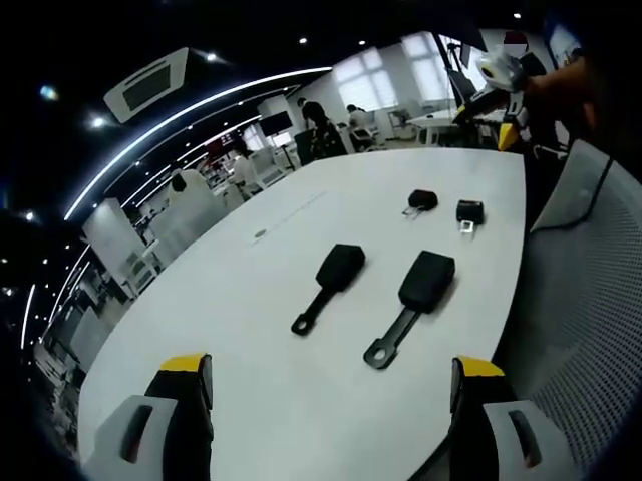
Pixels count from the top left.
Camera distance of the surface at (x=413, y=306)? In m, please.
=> About 0.219 m from the camera.
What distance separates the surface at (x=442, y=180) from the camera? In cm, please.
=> Around 43.3 cm.
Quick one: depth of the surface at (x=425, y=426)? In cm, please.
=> It's about 12.3 cm away.
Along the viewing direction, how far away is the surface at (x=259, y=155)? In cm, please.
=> 274.6 cm.
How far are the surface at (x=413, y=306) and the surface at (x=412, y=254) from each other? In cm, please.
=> I get 9.9 cm.
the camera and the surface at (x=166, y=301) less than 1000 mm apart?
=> yes
